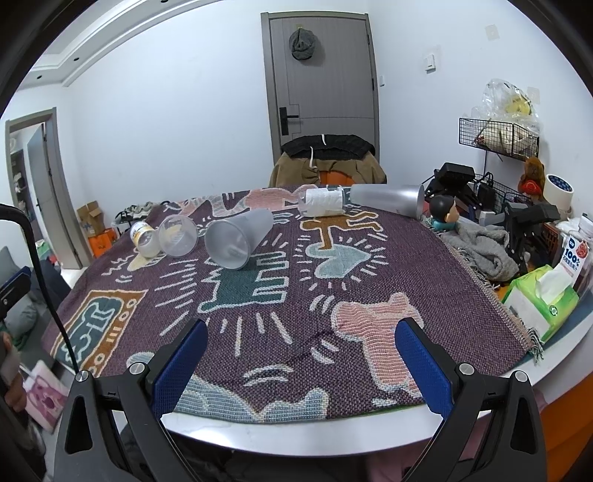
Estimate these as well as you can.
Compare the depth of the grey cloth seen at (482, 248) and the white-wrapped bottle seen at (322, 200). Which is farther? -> white-wrapped bottle
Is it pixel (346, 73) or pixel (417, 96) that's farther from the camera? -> pixel (346, 73)
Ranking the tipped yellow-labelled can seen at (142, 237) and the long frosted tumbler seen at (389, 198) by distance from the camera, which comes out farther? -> long frosted tumbler
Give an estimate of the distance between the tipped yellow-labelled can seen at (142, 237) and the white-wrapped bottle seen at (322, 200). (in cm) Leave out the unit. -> 40.5
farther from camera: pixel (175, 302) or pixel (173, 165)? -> pixel (173, 165)
